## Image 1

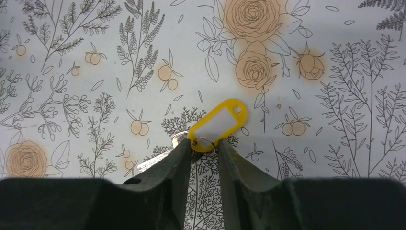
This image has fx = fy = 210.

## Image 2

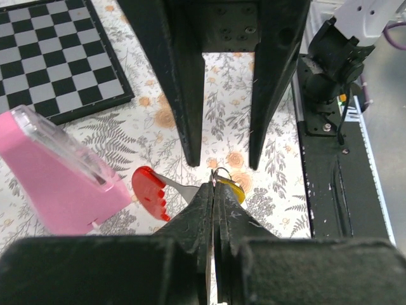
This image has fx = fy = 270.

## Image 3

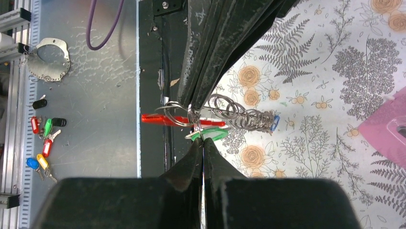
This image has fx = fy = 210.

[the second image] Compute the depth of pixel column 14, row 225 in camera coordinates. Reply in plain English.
Pixel column 14, row 225 appears at a camera distance of 15.7 inches.
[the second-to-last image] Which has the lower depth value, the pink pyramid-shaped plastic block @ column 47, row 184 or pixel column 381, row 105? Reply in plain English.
Between the pink pyramid-shaped plastic block @ column 47, row 184 and pixel column 381, row 105, the one closer to the camera is the pink pyramid-shaped plastic block @ column 47, row 184.
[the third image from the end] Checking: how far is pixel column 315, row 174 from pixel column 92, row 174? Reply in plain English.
The estimated distance from pixel column 92, row 174 to pixel column 315, row 174 is 6.7 inches.
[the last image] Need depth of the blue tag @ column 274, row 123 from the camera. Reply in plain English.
The distance from the camera to the blue tag @ column 274, row 123 is 14.1 inches.
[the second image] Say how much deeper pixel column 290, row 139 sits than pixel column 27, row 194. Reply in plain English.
The depth gap between pixel column 27, row 194 and the farther pixel column 290, row 139 is 7.7 inches.
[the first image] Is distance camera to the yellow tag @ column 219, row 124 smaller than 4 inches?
nope
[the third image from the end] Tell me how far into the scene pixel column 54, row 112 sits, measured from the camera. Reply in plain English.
Pixel column 54, row 112 is at a depth of 6.7 inches.
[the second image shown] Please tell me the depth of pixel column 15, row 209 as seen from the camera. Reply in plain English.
The distance between the camera and pixel column 15, row 209 comes out to 16.1 inches.
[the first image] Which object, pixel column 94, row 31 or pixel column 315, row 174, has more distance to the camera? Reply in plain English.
When pixel column 94, row 31 and pixel column 315, row 174 are compared by camera distance, the farther is pixel column 94, row 31.
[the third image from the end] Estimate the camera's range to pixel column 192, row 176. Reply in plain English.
Pixel column 192, row 176 has a depth from the camera of 6.2 inches.
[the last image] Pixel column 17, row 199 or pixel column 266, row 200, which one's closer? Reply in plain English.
Between pixel column 266, row 200 and pixel column 17, row 199, the lens is nearest to pixel column 266, row 200.
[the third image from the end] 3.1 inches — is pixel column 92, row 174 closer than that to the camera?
nope
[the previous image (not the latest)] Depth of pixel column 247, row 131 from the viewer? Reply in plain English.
Pixel column 247, row 131 is at a depth of 19.1 inches.
